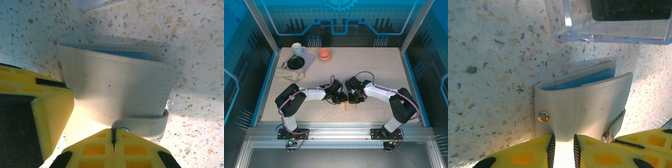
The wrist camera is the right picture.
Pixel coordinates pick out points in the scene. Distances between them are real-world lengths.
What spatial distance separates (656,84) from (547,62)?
0.623 feet

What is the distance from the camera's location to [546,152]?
2.63 inches

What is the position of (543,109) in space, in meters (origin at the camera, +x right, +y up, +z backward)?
(-0.009, -0.014, -0.081)

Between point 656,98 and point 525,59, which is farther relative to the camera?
point 656,98

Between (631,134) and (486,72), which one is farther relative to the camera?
(631,134)

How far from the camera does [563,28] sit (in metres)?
0.079

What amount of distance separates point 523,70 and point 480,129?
3.5 centimetres

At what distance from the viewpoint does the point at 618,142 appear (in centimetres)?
10.8

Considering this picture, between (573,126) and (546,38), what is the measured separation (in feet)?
0.174

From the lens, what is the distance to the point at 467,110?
66 millimetres

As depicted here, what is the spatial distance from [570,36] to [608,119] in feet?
0.231

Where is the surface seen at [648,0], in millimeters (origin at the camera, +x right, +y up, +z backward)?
(37, 35, -63)

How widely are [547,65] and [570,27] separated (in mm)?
24

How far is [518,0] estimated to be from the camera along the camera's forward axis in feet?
0.202

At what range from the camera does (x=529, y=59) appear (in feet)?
0.246

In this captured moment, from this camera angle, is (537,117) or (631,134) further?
(631,134)

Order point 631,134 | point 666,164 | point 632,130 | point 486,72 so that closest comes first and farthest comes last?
point 486,72 → point 666,164 → point 631,134 → point 632,130

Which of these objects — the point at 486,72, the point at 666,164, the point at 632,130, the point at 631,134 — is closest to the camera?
the point at 486,72

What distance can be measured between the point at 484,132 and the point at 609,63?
0.310 ft

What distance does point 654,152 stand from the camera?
0.302 ft

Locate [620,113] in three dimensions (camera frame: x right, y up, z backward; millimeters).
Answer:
(52, -25, -127)

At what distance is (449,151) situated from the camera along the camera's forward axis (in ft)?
0.222

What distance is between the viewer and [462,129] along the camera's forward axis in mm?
67
